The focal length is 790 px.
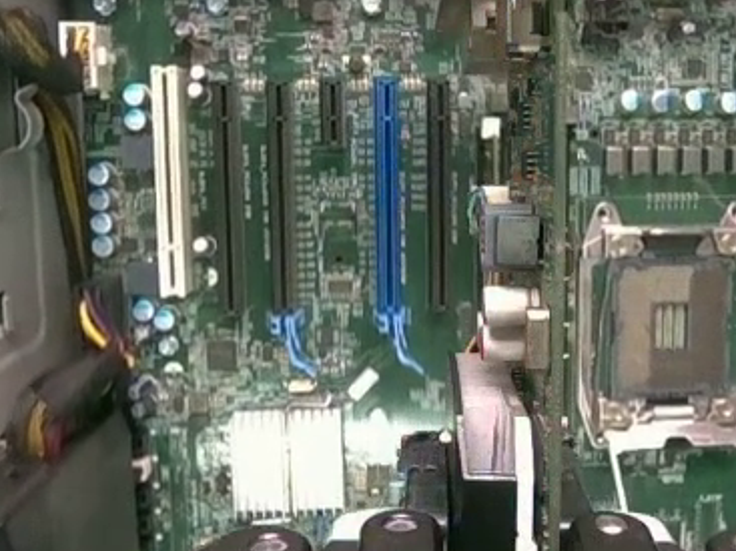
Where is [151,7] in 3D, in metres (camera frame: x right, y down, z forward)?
(-0.081, -0.102, 0.301)

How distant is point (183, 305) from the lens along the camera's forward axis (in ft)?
1.042

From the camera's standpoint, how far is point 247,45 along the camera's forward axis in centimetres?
30.3

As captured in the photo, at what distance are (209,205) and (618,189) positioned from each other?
0.531ft

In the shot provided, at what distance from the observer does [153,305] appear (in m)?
0.316

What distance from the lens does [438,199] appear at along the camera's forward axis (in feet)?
1.013

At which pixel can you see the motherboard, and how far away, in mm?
[305,247], 314 mm

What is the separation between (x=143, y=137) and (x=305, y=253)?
7.5cm

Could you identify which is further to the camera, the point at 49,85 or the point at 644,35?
the point at 644,35

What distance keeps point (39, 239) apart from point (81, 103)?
5.5cm

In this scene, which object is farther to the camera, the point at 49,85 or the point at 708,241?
the point at 708,241

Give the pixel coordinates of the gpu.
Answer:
[496, 343]

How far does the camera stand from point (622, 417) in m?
0.319

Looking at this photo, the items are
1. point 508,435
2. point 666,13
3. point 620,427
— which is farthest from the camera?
point 620,427

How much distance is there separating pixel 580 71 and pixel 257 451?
19.8 centimetres

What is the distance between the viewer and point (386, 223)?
31.0 cm

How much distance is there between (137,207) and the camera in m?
0.312

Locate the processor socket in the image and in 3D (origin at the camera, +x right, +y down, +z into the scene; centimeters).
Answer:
(666, 327), at (12.3, 2.2, 31.7)

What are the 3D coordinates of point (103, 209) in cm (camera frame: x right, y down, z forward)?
(-10.0, -2.6, 30.8)

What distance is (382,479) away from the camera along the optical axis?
32.6 cm
